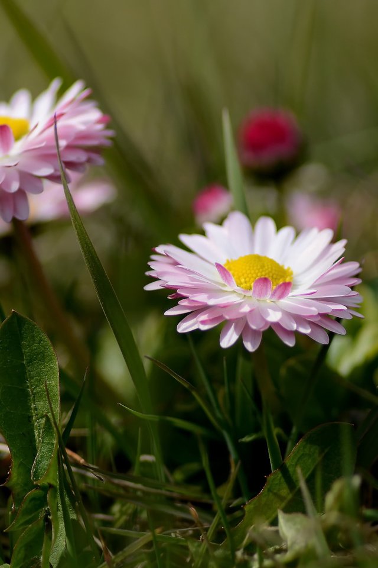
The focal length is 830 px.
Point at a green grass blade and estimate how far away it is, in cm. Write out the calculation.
Location: (110, 309)
Opposite edges: (54, 126), (160, 475)
Apparent size = sqrt((160 - 54)**2 + (475 - 126)**2) = 365 px
Actual size ~ 5.9 cm
Distance = focal length * actual size / apparent size = 830 * 5.9 / 365 = 13.4 cm
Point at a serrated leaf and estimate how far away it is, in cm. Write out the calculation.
Location: (286, 479)
Opposite edges: (234, 538), (351, 425)
Apparent size = sqrt((351 - 234)**2 + (538 - 425)**2) = 163 px
Actual size ~ 2.5 cm
Distance = focal length * actual size / apparent size = 830 * 2.5 / 163 = 12.7 cm
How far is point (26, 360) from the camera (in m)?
0.138
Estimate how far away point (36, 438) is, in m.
0.137
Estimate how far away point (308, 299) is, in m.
0.135
